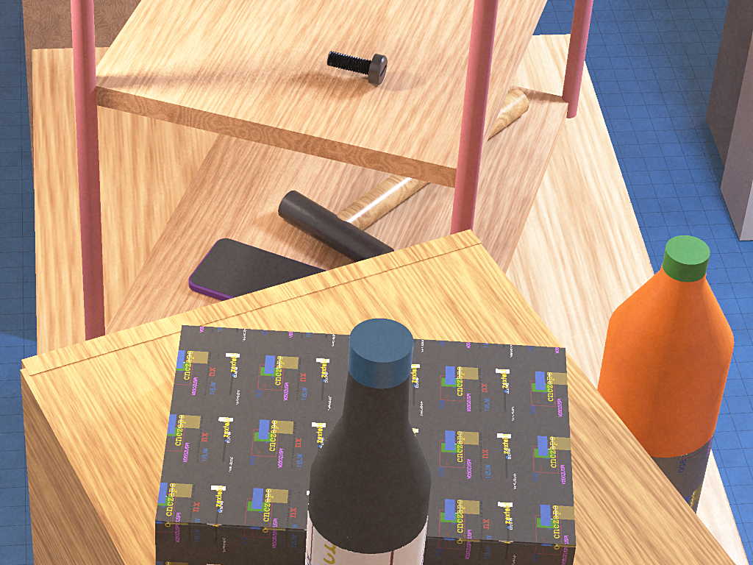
Depth of the book at (293, 402) from the viewer in meters? Just the number.

1.27

Depth of the bolt at (361, 65) from the viewer in meters? Just the number.

1.64

Depth of the point at (601, 545) from the viewer in meters? Just the number.

1.25

Depth of the hammer at (371, 203) from the viewer in meters? Just the number.

1.92

Depth of the bottle at (371, 461) from the viewer in meters? Just the number.

1.05

